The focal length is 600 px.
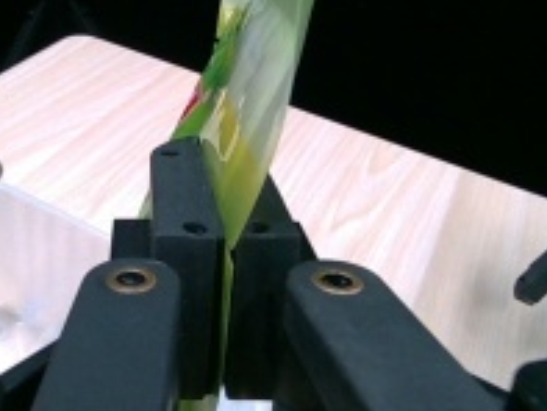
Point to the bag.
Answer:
(265, 23)

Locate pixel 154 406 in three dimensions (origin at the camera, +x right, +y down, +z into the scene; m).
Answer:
(-0.011, 0.019, 0.055)

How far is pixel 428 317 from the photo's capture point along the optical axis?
41.9cm

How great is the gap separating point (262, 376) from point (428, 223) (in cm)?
42.0

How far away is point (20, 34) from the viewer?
1470 millimetres

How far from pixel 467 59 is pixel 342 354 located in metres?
0.893

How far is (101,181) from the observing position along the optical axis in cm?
45.4

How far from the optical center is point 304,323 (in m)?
0.073

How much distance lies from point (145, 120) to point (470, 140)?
58.8 centimetres

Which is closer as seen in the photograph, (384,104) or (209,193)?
(209,193)

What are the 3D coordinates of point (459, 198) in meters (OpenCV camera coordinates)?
(0.147, -0.006, 0.525)

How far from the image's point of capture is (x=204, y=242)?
0.276 ft

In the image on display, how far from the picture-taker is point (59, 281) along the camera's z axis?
0.314 meters

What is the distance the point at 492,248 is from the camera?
0.487 metres

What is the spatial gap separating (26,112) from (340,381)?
0.505 meters

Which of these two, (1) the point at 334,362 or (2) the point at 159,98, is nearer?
(1) the point at 334,362

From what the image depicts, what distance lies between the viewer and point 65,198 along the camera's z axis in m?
0.431
